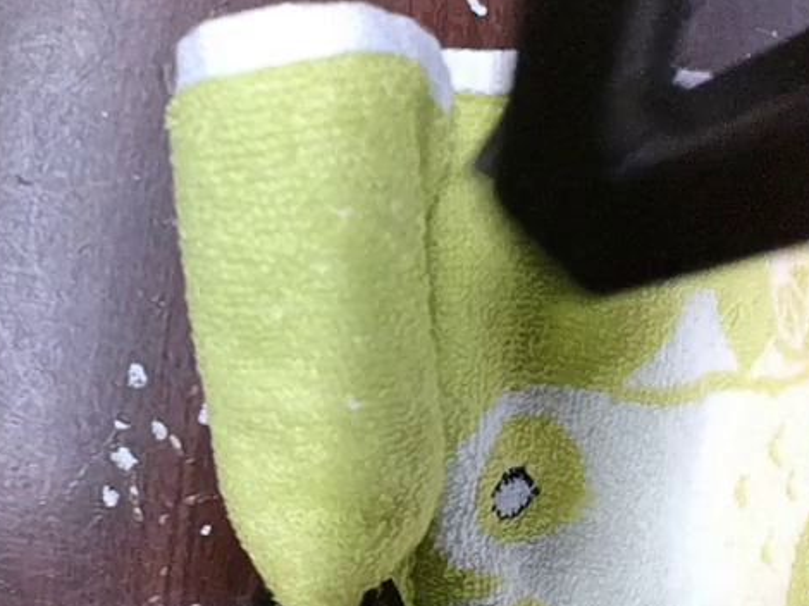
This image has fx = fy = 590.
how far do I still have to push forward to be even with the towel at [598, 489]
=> 7 millimetres
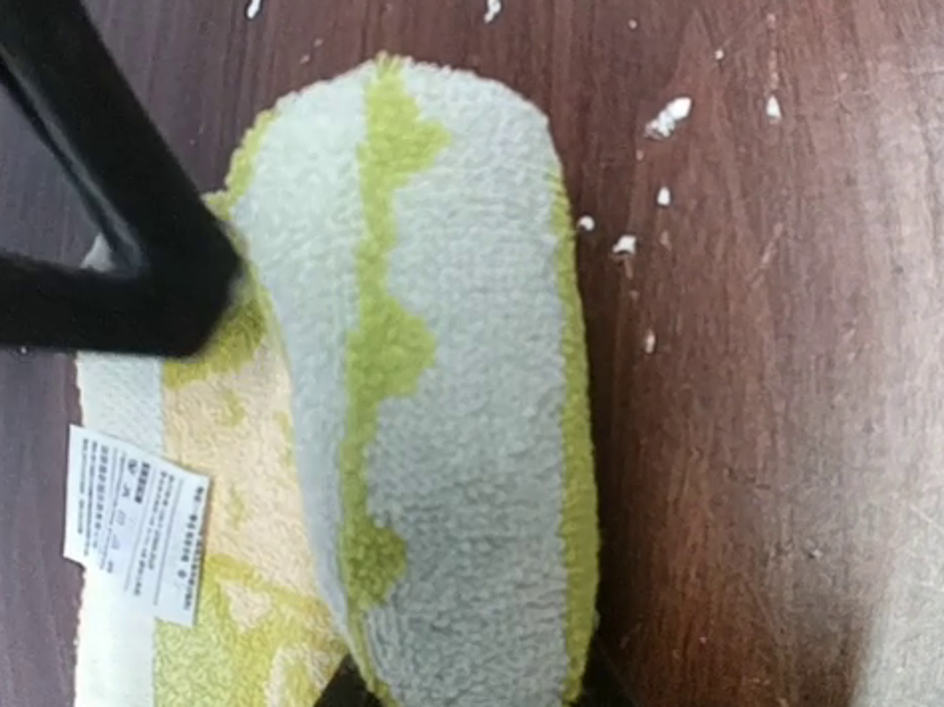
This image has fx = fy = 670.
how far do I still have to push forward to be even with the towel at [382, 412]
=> 6 millimetres
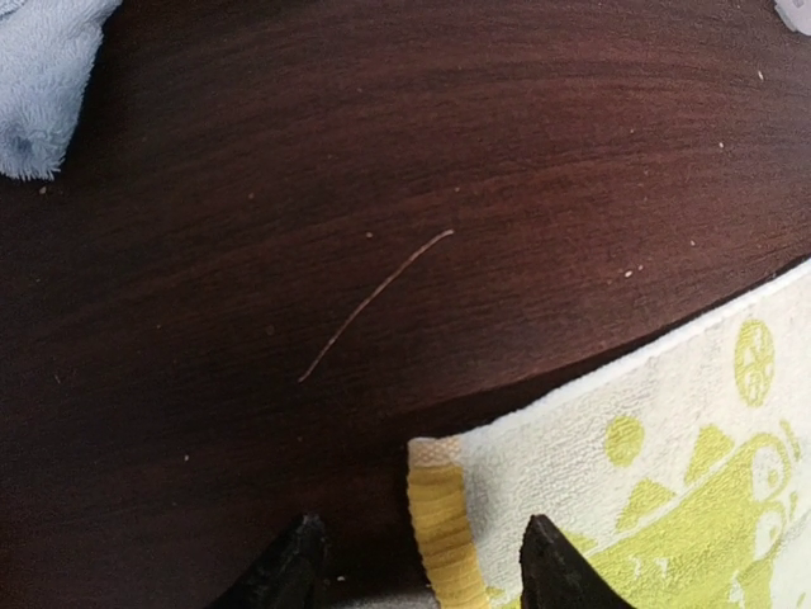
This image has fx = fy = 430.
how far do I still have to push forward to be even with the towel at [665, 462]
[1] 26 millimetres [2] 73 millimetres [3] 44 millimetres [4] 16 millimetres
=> [1] 26 millimetres
